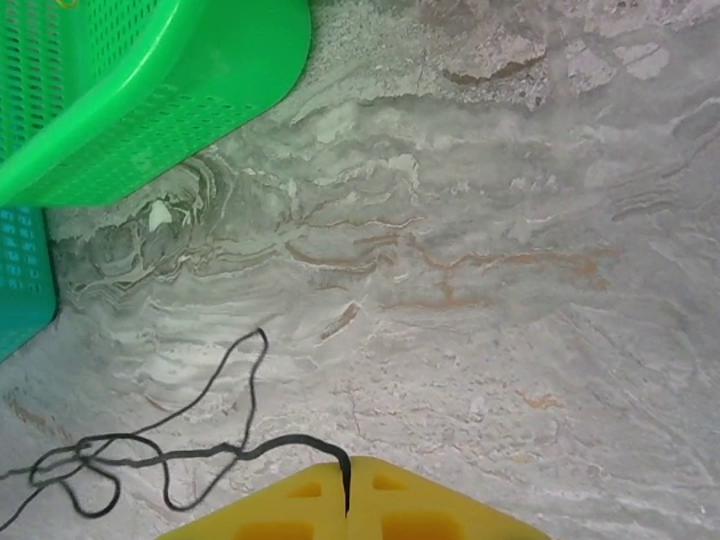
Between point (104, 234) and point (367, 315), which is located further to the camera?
point (104, 234)

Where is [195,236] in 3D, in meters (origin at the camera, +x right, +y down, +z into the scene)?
(-0.093, -0.019, 0.291)

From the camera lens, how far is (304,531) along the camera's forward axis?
0.227ft

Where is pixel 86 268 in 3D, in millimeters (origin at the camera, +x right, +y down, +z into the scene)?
(-188, -1, 349)

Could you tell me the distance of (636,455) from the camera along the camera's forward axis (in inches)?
6.49

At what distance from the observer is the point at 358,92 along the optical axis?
239 millimetres

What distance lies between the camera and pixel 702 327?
0.523 ft

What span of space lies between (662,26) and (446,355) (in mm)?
133

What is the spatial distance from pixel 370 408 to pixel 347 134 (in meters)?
0.123

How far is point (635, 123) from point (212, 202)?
0.669 ft

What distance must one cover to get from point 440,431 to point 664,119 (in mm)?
133

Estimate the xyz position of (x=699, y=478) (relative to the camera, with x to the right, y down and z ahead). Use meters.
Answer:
(0.101, 0.062, 0.156)

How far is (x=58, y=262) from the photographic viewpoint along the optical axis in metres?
0.371

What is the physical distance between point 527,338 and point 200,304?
0.576 ft

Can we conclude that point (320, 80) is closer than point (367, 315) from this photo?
No

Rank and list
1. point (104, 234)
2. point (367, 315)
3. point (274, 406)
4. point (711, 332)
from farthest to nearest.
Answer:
point (104, 234) > point (274, 406) > point (367, 315) > point (711, 332)

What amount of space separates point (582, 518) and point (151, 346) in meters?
0.240

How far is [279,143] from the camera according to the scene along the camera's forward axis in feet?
0.860

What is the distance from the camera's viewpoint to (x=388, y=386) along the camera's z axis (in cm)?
21.5

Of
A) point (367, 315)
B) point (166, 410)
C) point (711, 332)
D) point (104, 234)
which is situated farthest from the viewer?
point (104, 234)

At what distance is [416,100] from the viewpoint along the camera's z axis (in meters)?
0.222

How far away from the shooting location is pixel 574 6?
19.1 cm

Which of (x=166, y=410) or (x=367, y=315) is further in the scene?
(x=166, y=410)
